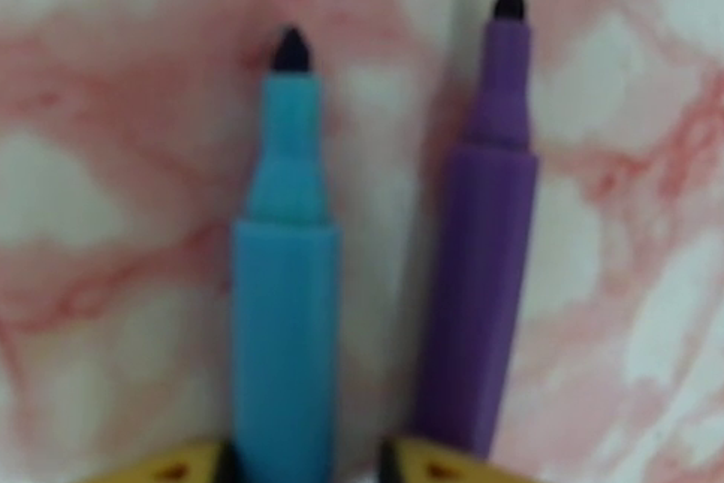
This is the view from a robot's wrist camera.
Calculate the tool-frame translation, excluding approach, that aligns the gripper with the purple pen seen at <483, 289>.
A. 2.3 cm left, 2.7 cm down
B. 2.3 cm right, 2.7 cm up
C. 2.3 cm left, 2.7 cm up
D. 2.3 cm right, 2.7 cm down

B.

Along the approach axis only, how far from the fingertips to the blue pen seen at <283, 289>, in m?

0.006 m.

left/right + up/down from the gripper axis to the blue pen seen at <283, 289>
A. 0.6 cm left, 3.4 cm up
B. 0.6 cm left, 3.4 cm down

A.

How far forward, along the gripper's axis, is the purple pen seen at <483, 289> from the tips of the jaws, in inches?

0.5 in.

